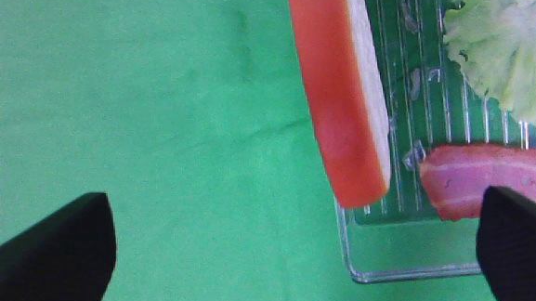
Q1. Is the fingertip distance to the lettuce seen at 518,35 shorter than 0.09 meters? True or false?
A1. False.

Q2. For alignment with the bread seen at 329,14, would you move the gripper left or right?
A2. That's right.

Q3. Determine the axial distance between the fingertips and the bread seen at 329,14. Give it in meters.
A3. Approx. 0.042 meters.

